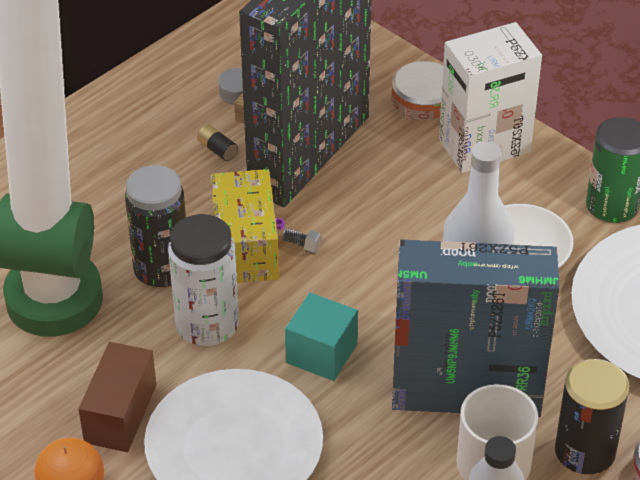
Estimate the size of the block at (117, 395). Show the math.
Actual span ≈ 11.5 cm
Edges: (97, 445), (138, 347)
Span in pixels = √((138 − 97)² + (445 − 347)²) = 106 px
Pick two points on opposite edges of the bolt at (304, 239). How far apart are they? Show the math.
Actual span ≈ 4.9 cm
Edges: (283, 232), (320, 244)
Span in pixels = √((320 − 283)² + (244 − 232)²) = 39 px
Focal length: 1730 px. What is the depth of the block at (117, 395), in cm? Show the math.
Depth = focal length × actual span / span in pixels = 1730 × 11.5 / 106 = 187.7 cm
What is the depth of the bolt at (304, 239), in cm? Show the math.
Depth = focal length × actual span / span in pixels = 1730 × 4.9 / 39 = 217.4 cm
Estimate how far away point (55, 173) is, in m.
1.866
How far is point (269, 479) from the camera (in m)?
1.840
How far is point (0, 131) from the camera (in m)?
3.225
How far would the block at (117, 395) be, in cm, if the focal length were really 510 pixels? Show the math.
Depth = focal length × actual span / span in pixels = 510 × 11.5 / 106 = 55.3 cm
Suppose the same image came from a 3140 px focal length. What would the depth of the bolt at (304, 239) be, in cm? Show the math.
Depth = focal length × actual span / span in pixels = 3140 × 4.9 / 39 = 394.5 cm
